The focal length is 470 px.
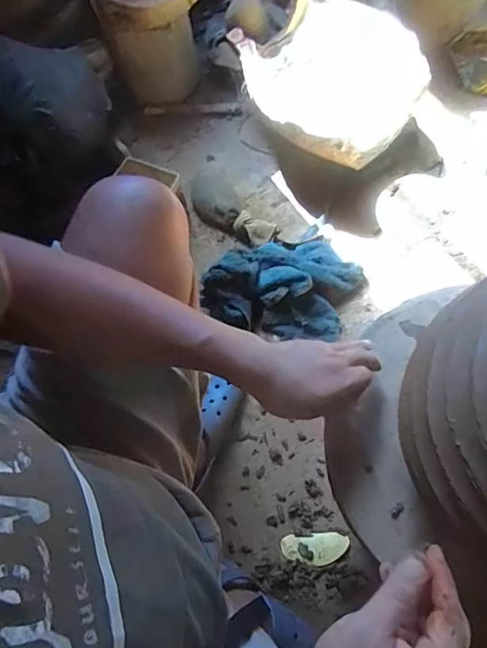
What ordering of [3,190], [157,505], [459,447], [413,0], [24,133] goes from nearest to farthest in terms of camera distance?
[459,447]
[157,505]
[24,133]
[3,190]
[413,0]

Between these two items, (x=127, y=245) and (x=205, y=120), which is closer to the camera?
(x=127, y=245)

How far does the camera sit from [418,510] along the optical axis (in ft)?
1.662

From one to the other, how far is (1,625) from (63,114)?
81.4 centimetres

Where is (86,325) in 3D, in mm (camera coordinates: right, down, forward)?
(-136, 4, 421)

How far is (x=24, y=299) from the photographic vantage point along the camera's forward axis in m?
0.397

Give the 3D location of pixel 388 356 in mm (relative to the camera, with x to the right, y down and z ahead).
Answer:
(189, 44, 593)

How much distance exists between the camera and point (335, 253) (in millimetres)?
924

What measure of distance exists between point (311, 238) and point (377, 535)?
607 mm

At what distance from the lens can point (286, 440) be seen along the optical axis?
0.808 metres

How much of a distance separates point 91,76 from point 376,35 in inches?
21.47

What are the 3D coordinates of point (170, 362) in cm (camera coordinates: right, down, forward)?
(-6.8, 3.9, 44.8)

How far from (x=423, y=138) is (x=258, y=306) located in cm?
51.3

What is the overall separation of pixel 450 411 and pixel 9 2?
1083mm

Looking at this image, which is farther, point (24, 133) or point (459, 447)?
point (24, 133)

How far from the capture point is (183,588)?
1.165 ft

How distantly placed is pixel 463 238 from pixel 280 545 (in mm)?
692

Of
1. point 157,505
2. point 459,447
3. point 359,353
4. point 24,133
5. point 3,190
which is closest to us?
point 459,447

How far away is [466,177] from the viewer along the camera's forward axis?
986 millimetres

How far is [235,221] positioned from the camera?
948 mm

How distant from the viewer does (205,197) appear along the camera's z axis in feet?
3.150

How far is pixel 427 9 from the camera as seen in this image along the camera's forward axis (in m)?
1.023
